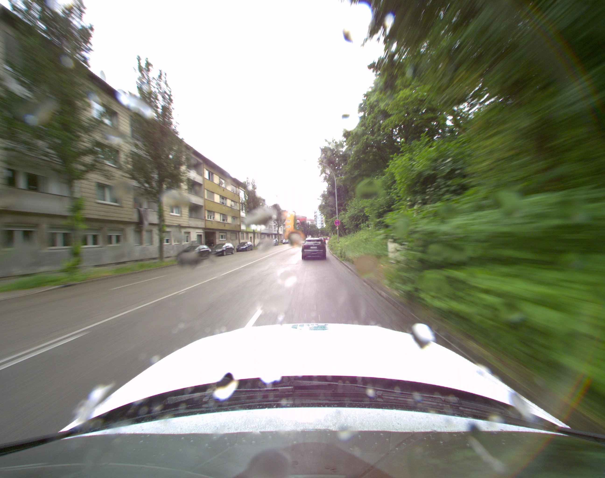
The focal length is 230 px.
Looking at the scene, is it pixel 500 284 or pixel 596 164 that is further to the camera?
pixel 596 164

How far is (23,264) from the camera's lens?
38.6 ft

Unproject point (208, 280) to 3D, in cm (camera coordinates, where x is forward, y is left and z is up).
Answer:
(882, 384, -166)

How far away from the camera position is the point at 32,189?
14.3 metres

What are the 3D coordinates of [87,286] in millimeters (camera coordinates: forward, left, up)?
(9015, 8727, -1929)

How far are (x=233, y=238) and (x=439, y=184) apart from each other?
37.4m

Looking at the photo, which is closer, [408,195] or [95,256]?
[408,195]

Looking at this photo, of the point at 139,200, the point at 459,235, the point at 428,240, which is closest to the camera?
the point at 459,235

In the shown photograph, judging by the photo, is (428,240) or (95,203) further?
(95,203)

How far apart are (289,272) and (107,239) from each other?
50.4 feet

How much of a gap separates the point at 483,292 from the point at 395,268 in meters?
3.36

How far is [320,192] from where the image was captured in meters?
38.4

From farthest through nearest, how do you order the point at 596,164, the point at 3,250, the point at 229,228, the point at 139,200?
the point at 229,228, the point at 139,200, the point at 3,250, the point at 596,164

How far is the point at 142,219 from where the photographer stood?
19.6 meters

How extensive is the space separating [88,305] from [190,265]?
10.0m

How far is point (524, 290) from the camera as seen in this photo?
223 cm

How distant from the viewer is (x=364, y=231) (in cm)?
2151

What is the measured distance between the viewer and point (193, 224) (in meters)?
28.2

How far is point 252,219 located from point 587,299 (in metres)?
42.3

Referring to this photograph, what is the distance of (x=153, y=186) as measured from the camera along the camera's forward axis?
16581 millimetres

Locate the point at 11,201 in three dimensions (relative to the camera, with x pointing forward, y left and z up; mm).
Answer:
(11254, 14680, 1770)

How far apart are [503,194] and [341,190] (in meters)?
32.5

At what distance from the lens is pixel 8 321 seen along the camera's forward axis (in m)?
4.98
